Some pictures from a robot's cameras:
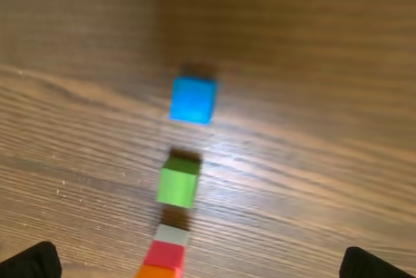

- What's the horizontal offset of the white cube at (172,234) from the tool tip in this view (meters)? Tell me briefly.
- It comes to 0.023m to the left.
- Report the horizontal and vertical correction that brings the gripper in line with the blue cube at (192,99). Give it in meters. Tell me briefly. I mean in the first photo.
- 0.006m to the left and 0.022m up to line up with the blue cube at (192,99).
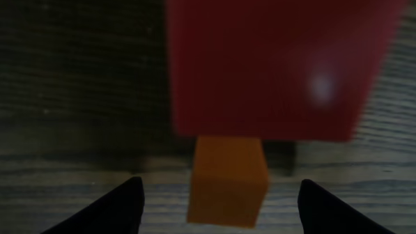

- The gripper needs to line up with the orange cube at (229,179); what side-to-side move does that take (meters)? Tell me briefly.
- 0.004m to the right, roughly.
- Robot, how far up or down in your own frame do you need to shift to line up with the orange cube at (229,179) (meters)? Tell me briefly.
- Approximately 0.022m up.
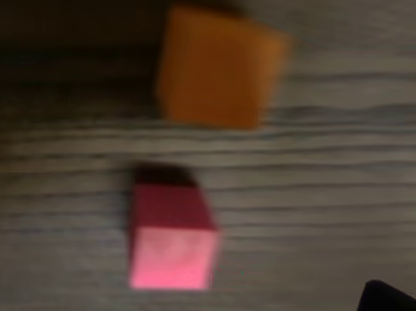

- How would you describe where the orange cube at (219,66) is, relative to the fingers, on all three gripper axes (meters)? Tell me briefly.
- You'd move 0.012m to the right, 0.051m up and 0.030m forward.
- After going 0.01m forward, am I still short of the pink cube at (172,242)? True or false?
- True
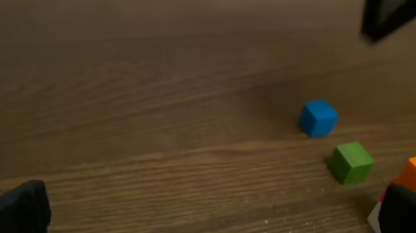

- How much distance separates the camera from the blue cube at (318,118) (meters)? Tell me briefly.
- It's roughly 0.354m from the lens.
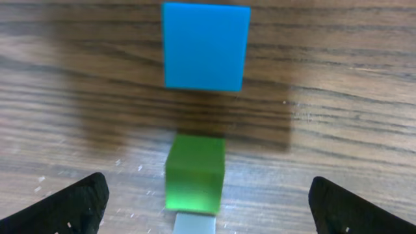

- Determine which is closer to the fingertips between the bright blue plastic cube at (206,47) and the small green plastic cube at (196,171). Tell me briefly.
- Should be the small green plastic cube.
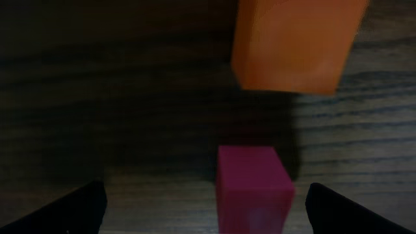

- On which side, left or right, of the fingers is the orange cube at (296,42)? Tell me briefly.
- Right for the orange cube at (296,42).
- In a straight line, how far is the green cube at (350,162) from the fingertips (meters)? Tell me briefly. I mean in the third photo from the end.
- Around 0.251m to the green cube at (350,162).
